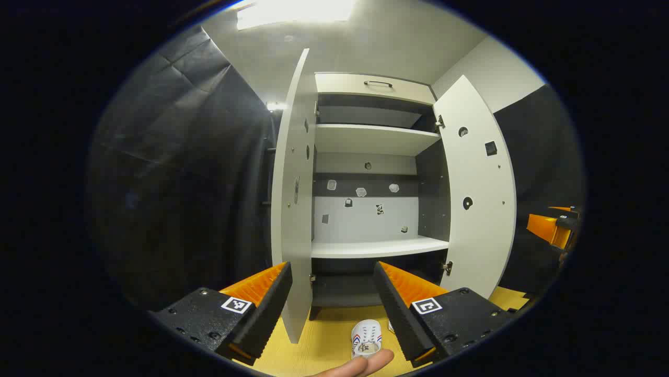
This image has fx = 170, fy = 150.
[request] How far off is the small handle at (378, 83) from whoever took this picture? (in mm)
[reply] 544 millimetres.
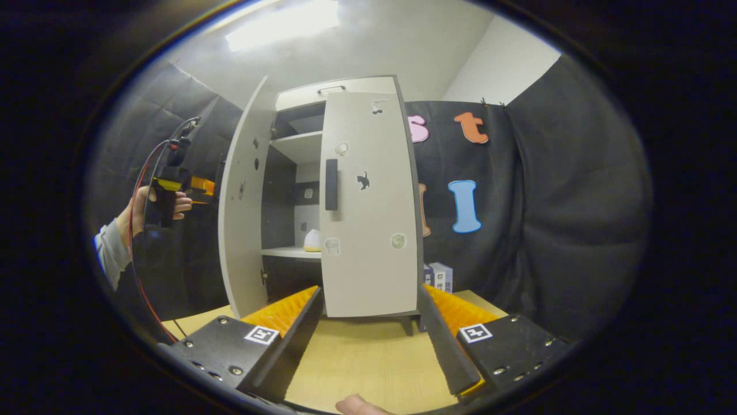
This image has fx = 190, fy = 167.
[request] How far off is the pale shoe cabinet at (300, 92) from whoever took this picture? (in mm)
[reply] 638 millimetres.
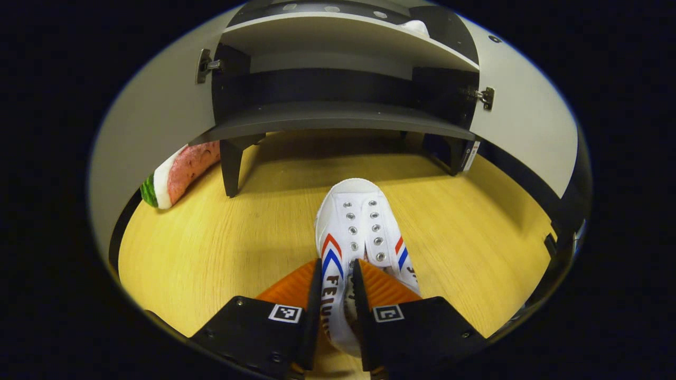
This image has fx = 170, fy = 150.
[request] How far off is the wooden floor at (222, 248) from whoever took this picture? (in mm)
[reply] 170 millimetres.
